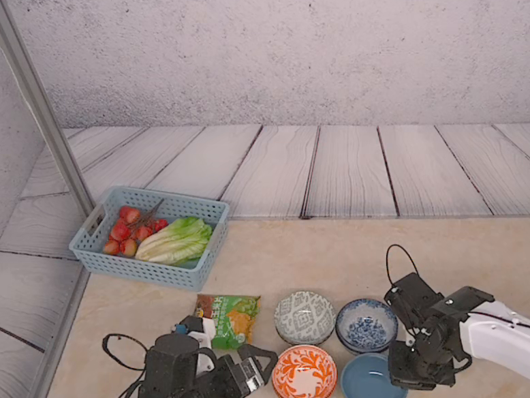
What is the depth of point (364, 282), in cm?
111.9
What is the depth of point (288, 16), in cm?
91.7
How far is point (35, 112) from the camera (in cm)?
101.5
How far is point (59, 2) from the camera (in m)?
0.891
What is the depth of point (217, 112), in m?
1.059
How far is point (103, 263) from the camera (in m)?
1.094
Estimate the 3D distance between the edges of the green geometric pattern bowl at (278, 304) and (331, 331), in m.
0.115
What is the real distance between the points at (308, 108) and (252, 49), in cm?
16.5
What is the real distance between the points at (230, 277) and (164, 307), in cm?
15.3
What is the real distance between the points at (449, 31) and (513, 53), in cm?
13.5
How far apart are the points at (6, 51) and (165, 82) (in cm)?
27.6
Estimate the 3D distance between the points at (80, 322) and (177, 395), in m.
0.521
